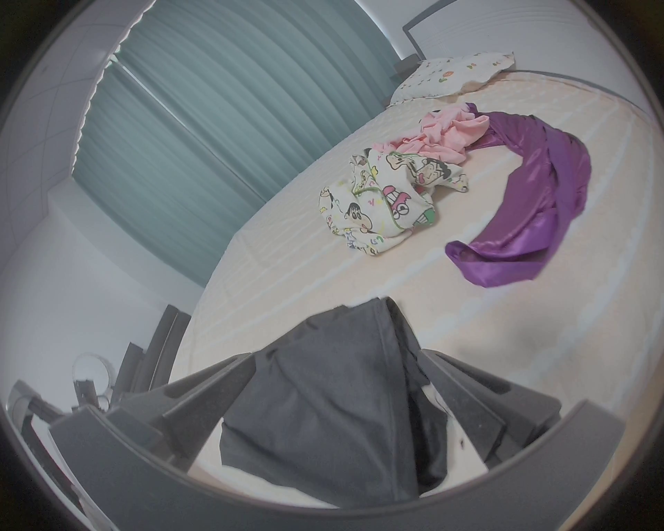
In camera coordinates, the point at <282, 145> has a depth of 128.4 centimeters.
Comparing the point at <355, 204> and the point at <246, 125>, the smaller distance from the camera belongs to the point at <355, 204>.
The distance of the point at <177, 245> from the point at <237, 233> is about 110.5 centimeters.
Comparing the point at <237, 233> with the point at <494, 305>, the object at greater depth is the point at <237, 233>.
Seen from the camera, of the point at <403, 292> and the point at <177, 245> the further one is the point at <177, 245>.
The segment joining the point at <494, 305> and the point at <403, 292> has a length of 9.7 centimeters.
